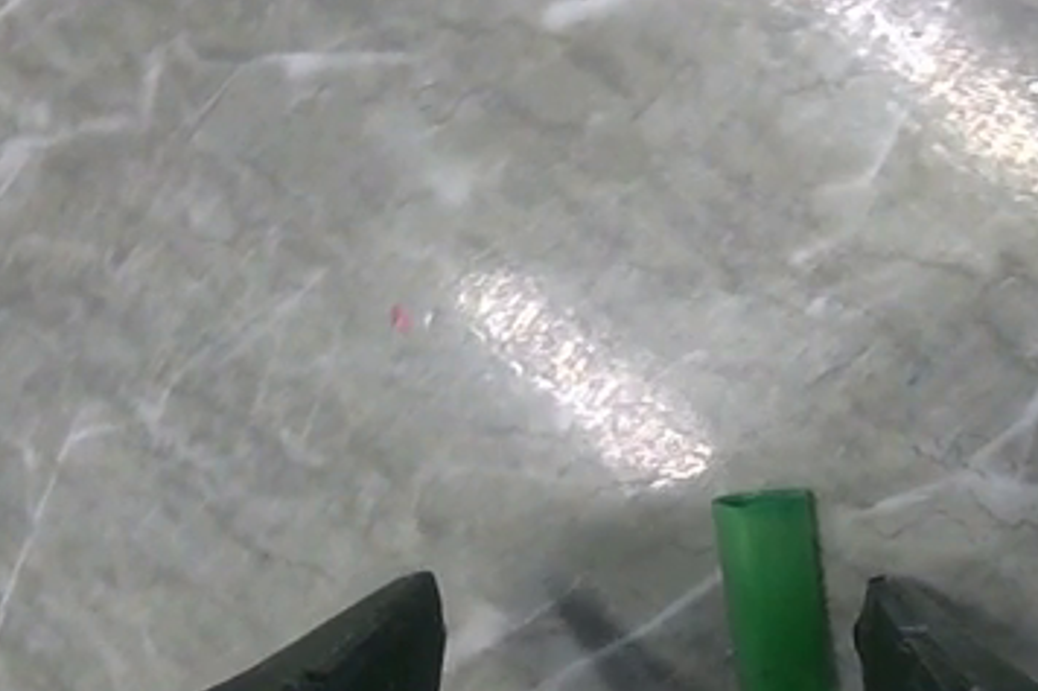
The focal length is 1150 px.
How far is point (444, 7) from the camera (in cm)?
16.2
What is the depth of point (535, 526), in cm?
16.8
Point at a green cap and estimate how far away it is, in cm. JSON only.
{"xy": [774, 607], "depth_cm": 15.3}
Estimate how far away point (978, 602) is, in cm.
14.8
